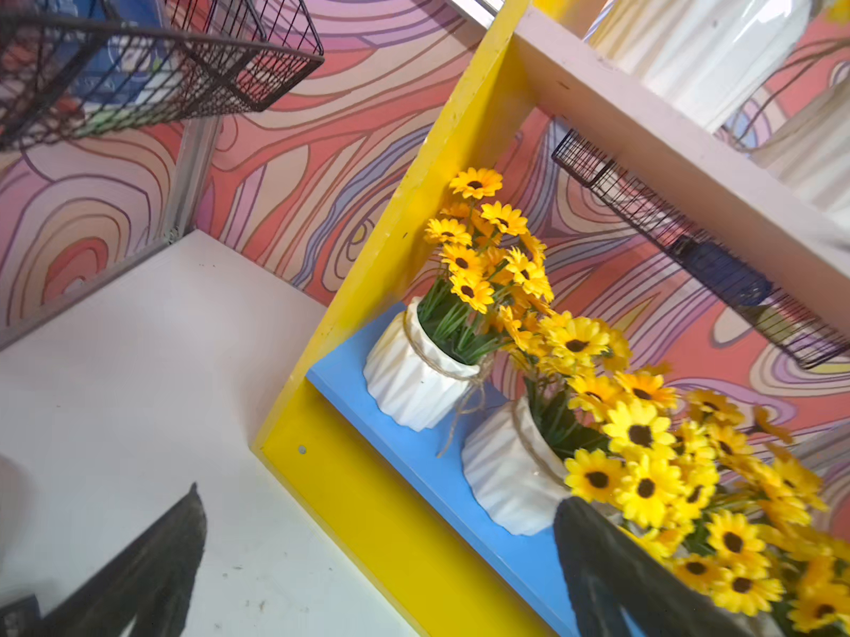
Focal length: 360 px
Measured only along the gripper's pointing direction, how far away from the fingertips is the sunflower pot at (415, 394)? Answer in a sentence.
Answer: In the pointing direction, the distance still to close between the jaws and the sunflower pot at (415, 394) is 16.8 centimetres.
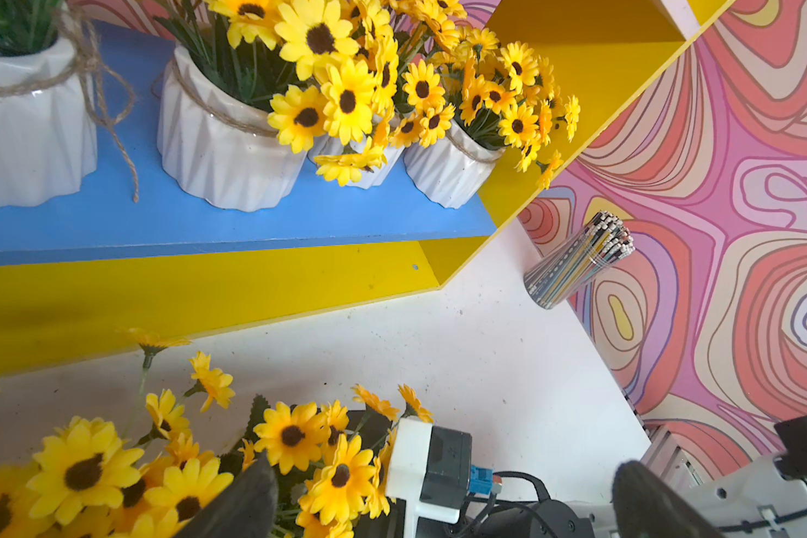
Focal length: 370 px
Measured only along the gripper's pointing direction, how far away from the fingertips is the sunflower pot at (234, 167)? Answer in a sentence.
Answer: In the pointing direction, the distance still to close between the jaws and the sunflower pot at (234, 167) is 17.5 centimetres.
